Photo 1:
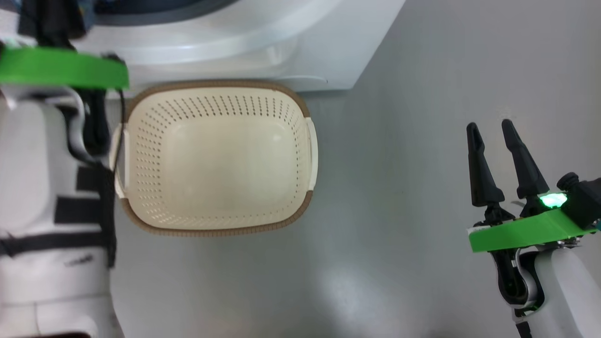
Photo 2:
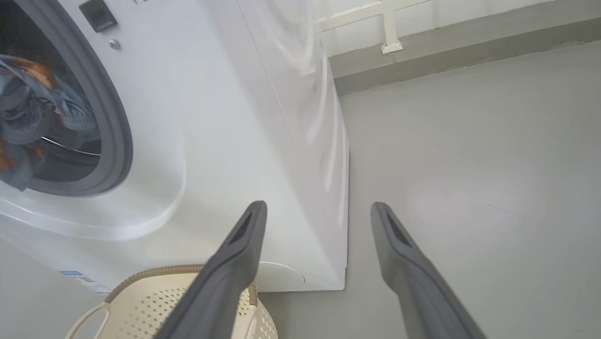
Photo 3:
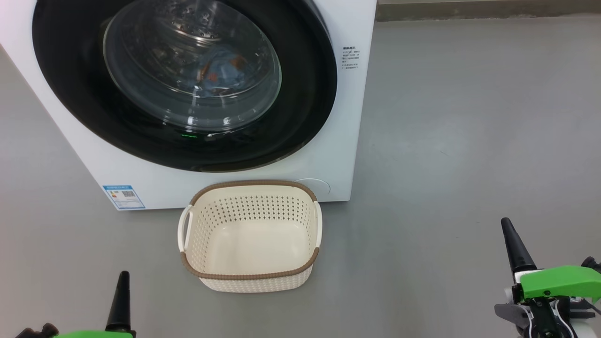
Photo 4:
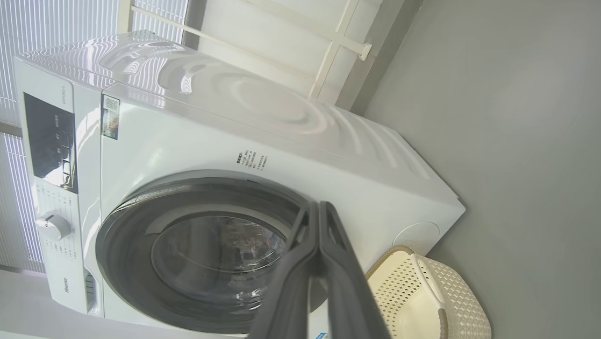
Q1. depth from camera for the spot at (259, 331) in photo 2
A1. 0.338 meters

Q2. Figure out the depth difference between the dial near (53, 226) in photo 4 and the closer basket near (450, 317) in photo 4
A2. 0.091 meters

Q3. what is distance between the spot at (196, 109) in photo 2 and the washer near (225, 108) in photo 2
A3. 0.027 meters

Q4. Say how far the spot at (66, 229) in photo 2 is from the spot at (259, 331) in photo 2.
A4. 0.358 meters

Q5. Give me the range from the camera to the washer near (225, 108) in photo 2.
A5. 0.229 meters

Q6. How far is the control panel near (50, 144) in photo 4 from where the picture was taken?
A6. 0.421 meters

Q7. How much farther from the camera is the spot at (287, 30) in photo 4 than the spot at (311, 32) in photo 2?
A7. 0.765 meters

